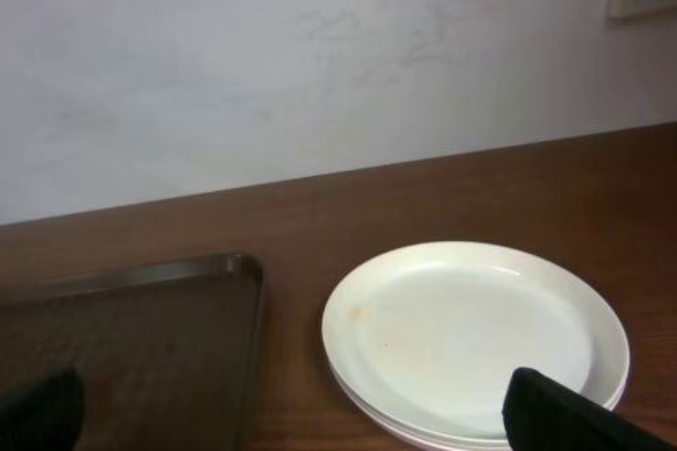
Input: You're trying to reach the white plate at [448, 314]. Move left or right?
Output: right
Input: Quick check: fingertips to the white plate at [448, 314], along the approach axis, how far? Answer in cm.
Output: about 20.2 cm
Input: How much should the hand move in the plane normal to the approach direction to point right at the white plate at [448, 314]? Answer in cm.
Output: 11.6 cm to the right and 12.6 cm down
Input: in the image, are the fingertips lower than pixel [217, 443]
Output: no
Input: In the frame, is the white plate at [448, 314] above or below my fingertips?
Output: above
